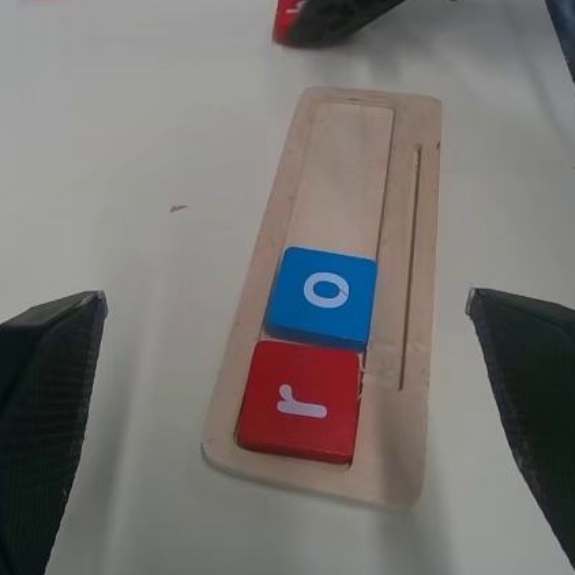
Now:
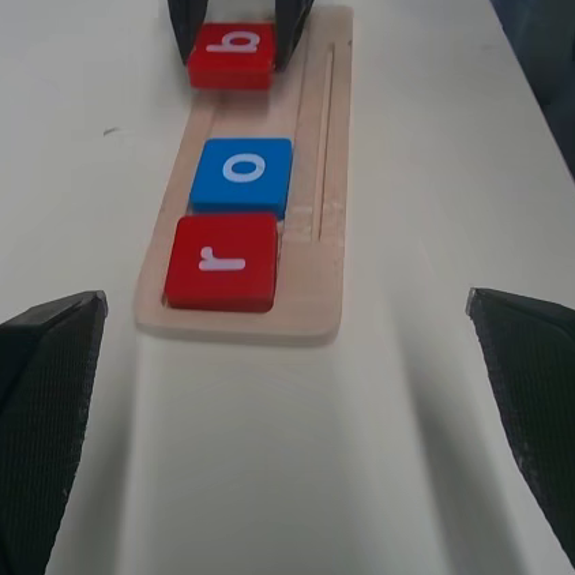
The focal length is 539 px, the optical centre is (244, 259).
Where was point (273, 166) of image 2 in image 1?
[356, 293]
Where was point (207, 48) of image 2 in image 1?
moved
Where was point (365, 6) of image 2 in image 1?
[450, 97]
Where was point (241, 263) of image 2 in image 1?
[322, 411]
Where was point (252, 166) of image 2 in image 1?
[335, 290]
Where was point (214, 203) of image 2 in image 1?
[294, 329]
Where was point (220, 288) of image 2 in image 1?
[300, 440]
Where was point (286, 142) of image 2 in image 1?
[370, 264]
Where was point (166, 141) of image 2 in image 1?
[238, 230]
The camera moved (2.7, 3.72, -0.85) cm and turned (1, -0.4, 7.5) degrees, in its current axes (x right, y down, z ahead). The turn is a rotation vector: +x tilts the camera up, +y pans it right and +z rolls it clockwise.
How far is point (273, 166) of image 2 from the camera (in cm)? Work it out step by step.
Same point in image 1: (356, 293)
Lens distortion: small
Without the rotation = (356, 293) rotated by (-1, 0.4, -7.5) degrees = (364, 287)
Disparity in y = 287 - 166 = 121 px
Pixels from centre = 287 - 259 = 28 px
Depth = (focal length * move down - pixels from centre * move ahead) / disparity = (539 * 3.72 - 28 * (-0.85)) / 121 = (2005.08 - (-23.8)) / 121 = 2028.88 / 121 = 16.8 cm
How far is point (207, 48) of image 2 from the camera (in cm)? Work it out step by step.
Same point in image 1: it moved, so can't triangulate
Depth: about 19.3 cm
